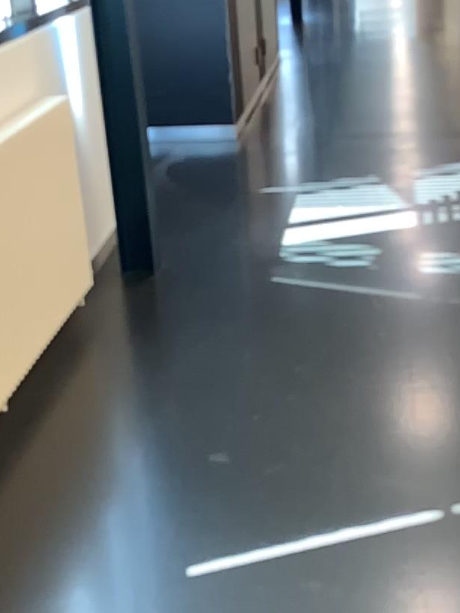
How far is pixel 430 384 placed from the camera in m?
3.88

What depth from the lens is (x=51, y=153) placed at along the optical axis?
173 inches

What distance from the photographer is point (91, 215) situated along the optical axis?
194 inches

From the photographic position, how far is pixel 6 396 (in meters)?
3.88

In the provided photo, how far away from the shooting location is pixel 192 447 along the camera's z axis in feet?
11.7

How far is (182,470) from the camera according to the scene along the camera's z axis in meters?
3.44

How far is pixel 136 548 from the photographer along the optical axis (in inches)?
120

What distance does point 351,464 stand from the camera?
11.2 ft
